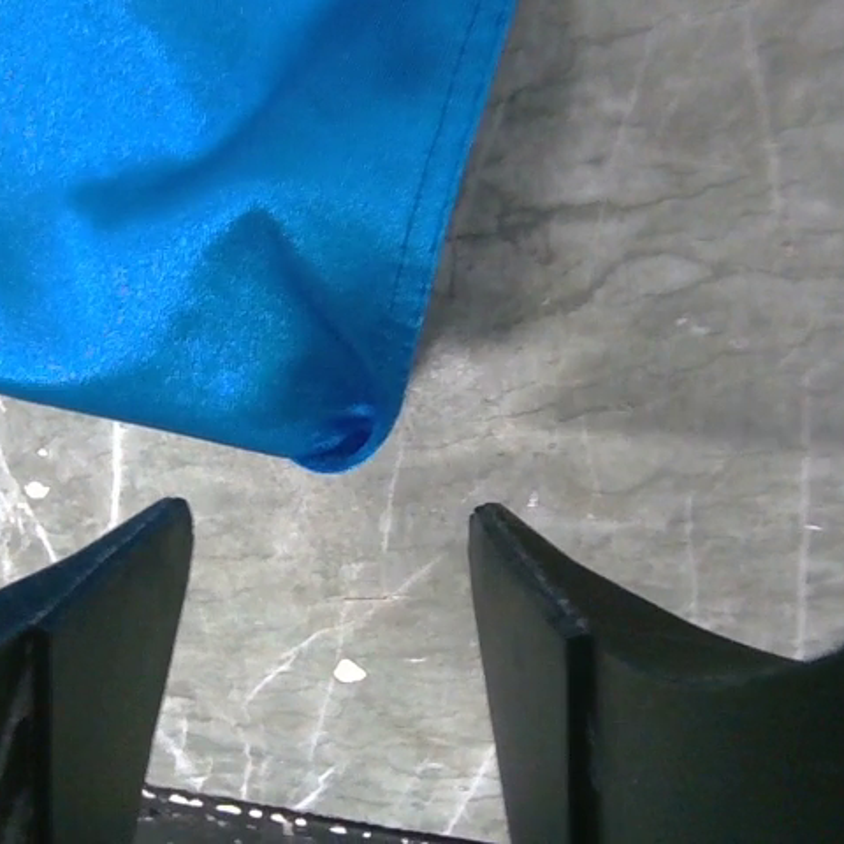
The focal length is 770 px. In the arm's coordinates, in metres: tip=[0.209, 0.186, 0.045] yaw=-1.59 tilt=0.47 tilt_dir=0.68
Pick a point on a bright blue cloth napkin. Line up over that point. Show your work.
Bright blue cloth napkin: at (90, 203)
Going straight down, the gripper lands at: (362, 462)
Error right in the image ≈ -0.059 m
Error up in the image ≈ 0.051 m
Image right, in the arm's axes = (cos(yaw), sin(yaw)) = (cos(-1.59), sin(-1.59)) = (-0.019, -1.000)
Image up, in the arm's axes = (-sin(yaw), cos(yaw)) = (1.000, -0.019)
Move = error right × image right + error up × image up = -0.059 × (-0.019, -1.000) + 0.051 × (1.000, -0.019) = (0.052, 0.058) m
Target = tip + move = (0.209, 0.186) + (0.052, 0.058) = (0.261, 0.244) m
Distance to move = √(0.052² + 0.058²) = 0.078 m
Lined up before moving (within 0.02 m)? 0.078 ≥ 0.02, so no
